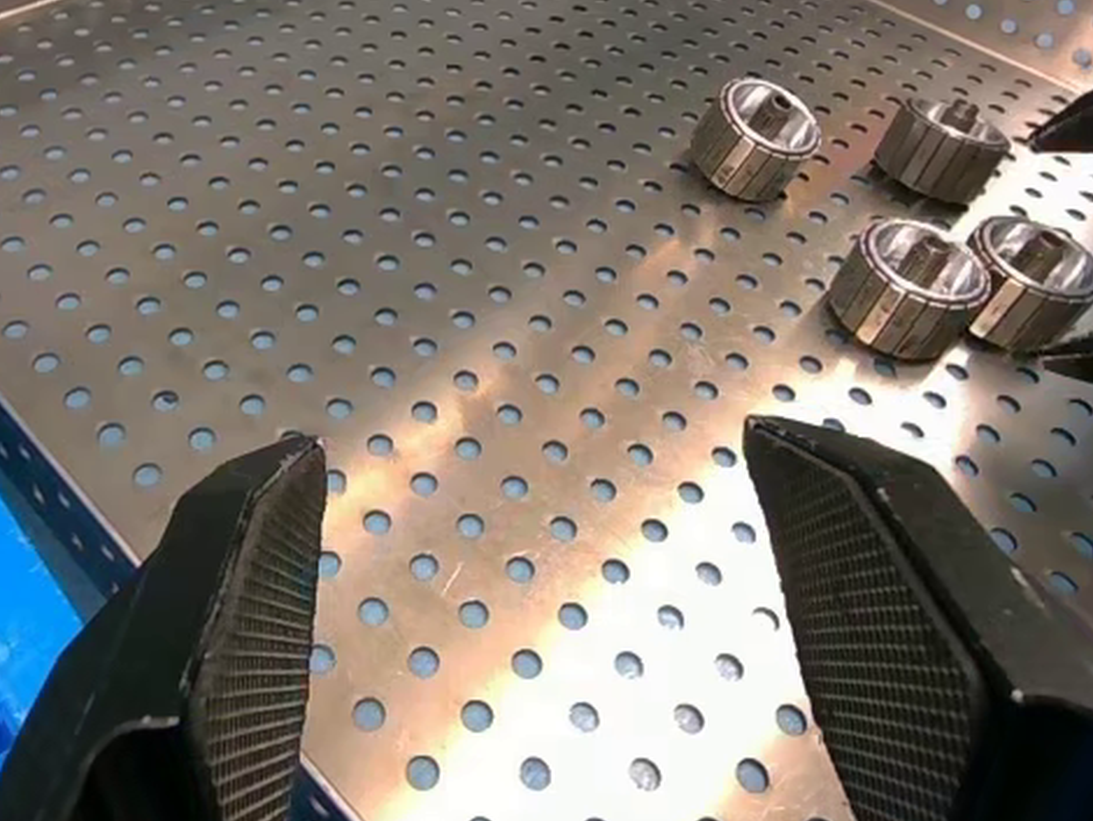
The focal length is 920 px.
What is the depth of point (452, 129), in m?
0.307
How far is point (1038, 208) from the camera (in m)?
0.321
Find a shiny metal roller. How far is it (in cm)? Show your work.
Position in the image: (1045, 273)
Endpoints: (1037, 224), (1037, 347)
Size in the image = 347 − 224 = 123 px
Real size ≈ 3.7 cm
Depth = focal length × real size / size in the image = 920 × 3.7 / 123 = 27.7 cm
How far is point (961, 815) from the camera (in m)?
0.063
